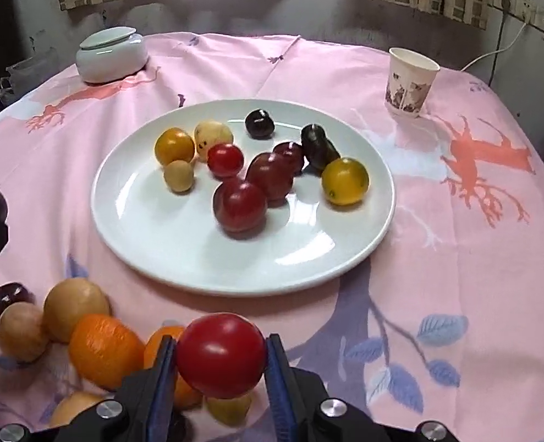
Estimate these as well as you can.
Which of the two, the spot at [215, 437] or the spot at [416, 50], is further from the camera? the spot at [416, 50]
Depth of the spot at [467, 38] from the viewer? Round it. 88 cm
Depth to the spot at [135, 71], please. Round it. 54 cm
i need the depth for the spot at [186, 285]
Round it. 19 cm
